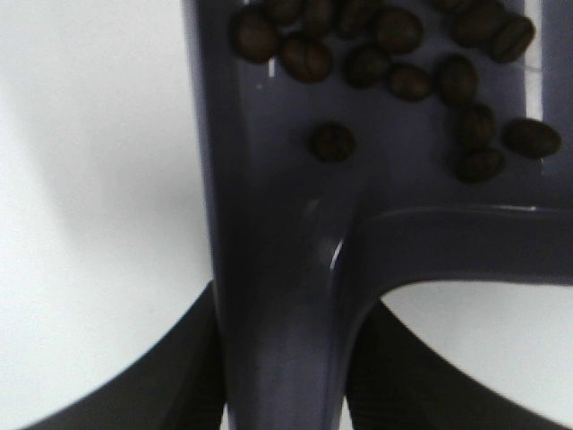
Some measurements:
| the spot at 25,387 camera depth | 7.1 inches |
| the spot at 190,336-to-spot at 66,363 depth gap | 3.2 inches |
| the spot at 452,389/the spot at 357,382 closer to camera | the spot at 452,389 |
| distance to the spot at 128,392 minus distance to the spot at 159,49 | -1.4 inches |
